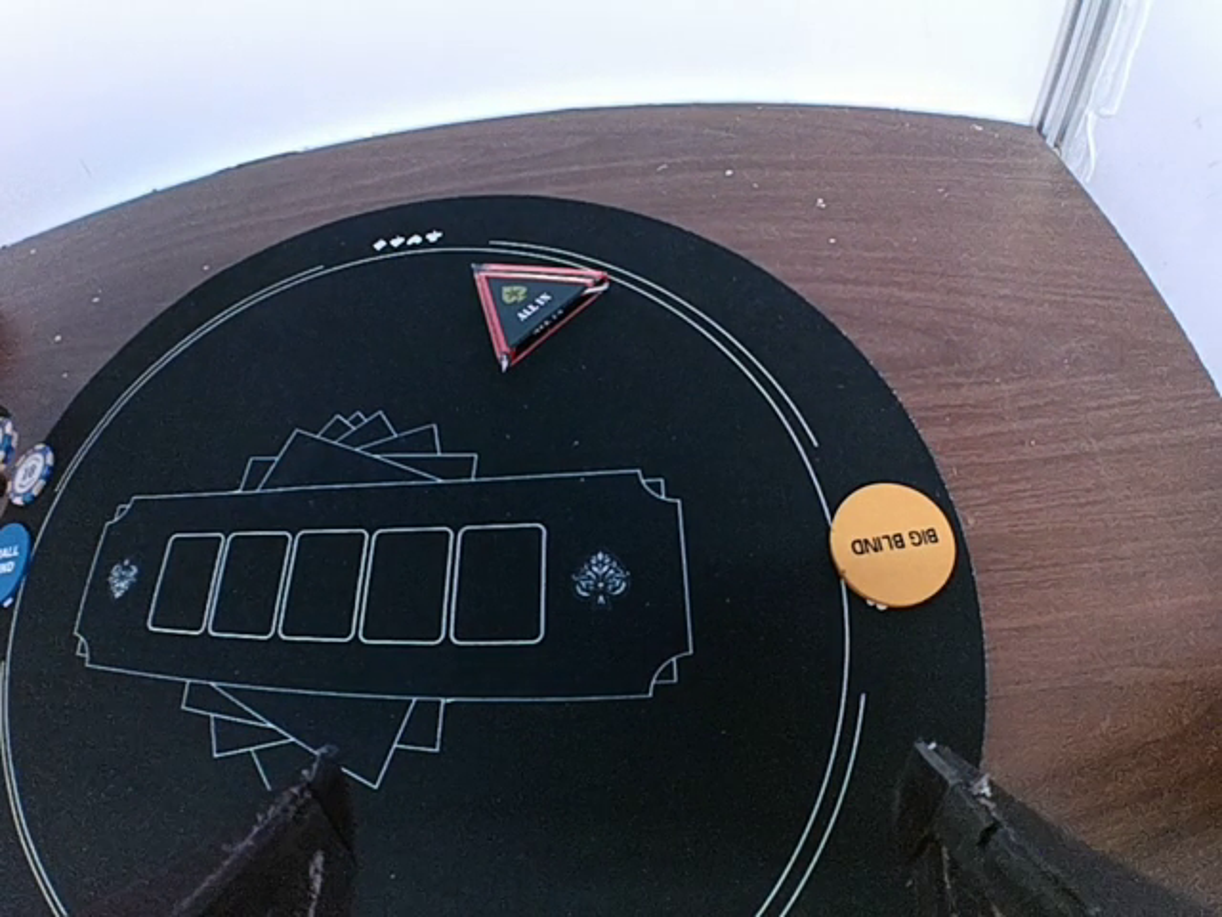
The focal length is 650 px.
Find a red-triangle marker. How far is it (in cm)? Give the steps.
Position in the image: (527, 300)
Edges: (485, 318), (608, 285)
Span in pixels = sqrt((608 - 485)^2 + (318 - 285)^2) = 127 px
Physical span: about 6.1 cm
Depth = focal length * physical span / span in pixels = 650 * 6.1 / 127 = 31.2 cm
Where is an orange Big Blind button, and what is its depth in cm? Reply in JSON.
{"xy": [892, 539], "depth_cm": 21.9}
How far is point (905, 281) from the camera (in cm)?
30.1
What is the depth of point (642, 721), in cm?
19.5
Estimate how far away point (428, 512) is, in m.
0.242
